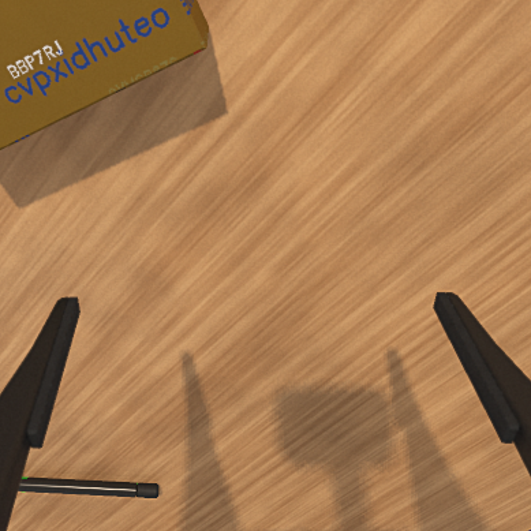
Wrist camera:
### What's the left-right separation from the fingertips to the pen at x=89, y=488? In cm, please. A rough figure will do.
Probably 7cm to the left.

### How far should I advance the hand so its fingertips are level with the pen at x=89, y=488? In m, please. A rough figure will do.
About 0.08m.

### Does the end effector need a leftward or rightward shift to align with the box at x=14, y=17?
From what I can see, left.

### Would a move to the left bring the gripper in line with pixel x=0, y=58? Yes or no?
Yes

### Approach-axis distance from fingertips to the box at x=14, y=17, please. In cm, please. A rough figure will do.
6cm.

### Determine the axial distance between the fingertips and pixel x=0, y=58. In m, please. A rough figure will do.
About 0.06m, forward only.

